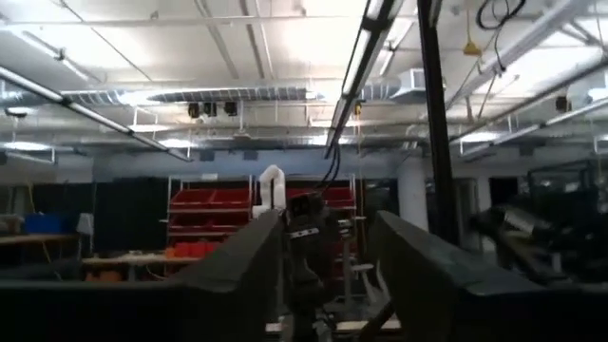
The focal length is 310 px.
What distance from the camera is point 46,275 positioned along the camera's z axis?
331.6cm

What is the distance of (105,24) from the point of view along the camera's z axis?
8.496ft

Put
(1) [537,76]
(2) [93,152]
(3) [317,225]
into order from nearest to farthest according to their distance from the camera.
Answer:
(3) [317,225] < (1) [537,76] < (2) [93,152]

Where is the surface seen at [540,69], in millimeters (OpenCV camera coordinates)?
(2652, -1183, 3448)

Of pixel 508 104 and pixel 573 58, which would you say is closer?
pixel 573 58

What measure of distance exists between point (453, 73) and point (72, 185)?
5194mm

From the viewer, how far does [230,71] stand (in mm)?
3433

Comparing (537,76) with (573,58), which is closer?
(573,58)

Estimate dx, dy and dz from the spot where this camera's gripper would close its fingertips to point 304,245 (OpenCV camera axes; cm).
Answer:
(-1.3, 11.3, 46.0)

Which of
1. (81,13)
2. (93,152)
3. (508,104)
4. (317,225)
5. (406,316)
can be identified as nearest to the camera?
(406,316)

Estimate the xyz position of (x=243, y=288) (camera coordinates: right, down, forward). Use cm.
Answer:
(-1.2, 2.3, 6.1)

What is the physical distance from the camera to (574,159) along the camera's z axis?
4.50 m

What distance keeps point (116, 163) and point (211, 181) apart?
1.47 m

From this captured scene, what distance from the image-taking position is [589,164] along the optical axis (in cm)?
441.5

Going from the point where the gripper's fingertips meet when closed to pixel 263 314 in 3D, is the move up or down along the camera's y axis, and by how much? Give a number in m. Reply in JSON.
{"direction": "down", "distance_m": 0.018}

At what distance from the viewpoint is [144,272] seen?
331.8 centimetres

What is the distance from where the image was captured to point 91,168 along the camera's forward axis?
4.49 meters

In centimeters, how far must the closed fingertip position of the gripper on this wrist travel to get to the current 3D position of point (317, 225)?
45.7

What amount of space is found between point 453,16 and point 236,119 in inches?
117.04

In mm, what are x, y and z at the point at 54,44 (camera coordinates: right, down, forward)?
(-2390, -1237, 2897)

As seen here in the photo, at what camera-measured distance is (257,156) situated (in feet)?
15.63

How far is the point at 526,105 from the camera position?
395.7 cm

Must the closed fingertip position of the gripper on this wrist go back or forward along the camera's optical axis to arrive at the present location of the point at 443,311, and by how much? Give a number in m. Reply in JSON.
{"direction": "back", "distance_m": 0.043}

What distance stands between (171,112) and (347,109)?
2472 mm

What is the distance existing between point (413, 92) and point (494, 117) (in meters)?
1.60

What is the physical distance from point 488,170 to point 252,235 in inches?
207.13

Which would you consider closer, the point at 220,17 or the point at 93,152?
the point at 220,17
